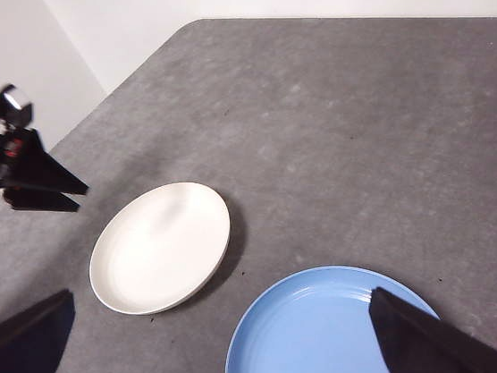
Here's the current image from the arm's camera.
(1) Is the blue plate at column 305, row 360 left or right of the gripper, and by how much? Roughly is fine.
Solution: Maybe 0.08 metres to the right.
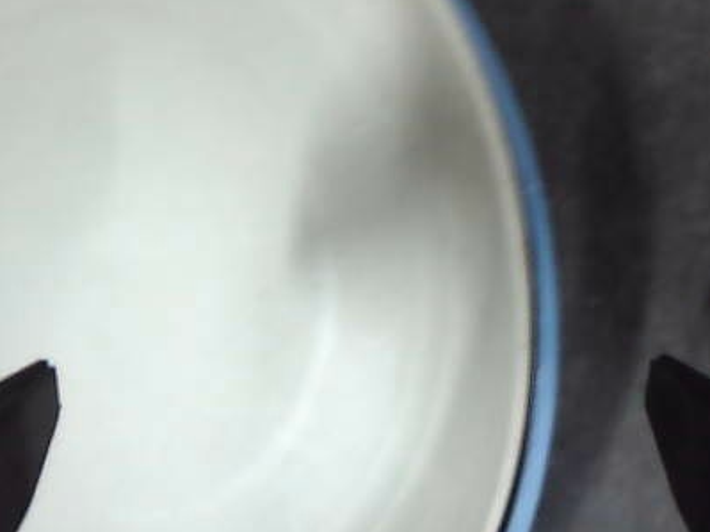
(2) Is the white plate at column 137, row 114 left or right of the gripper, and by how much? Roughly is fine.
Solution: Maybe 0.05 metres to the left.
